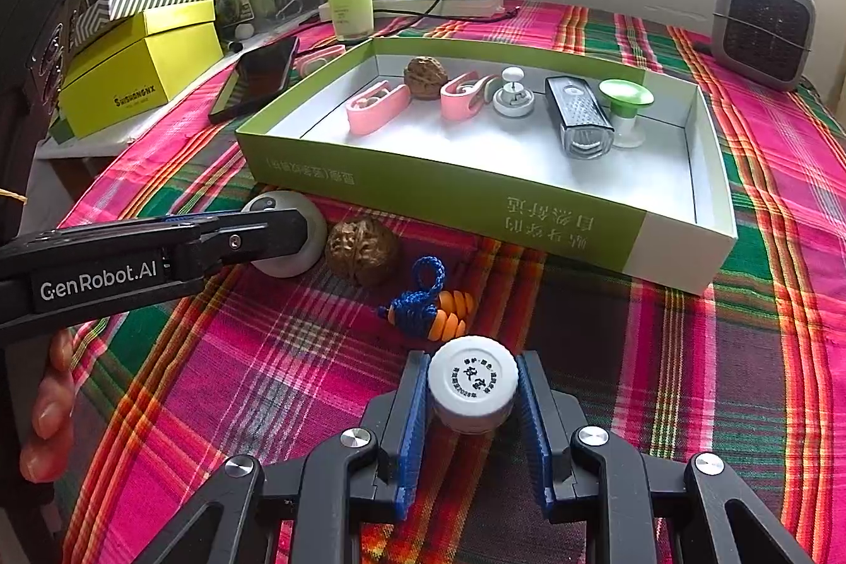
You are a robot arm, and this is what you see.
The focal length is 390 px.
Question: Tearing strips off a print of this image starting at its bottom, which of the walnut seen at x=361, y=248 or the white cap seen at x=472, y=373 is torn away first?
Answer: The white cap

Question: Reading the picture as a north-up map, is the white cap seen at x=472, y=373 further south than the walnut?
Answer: Yes

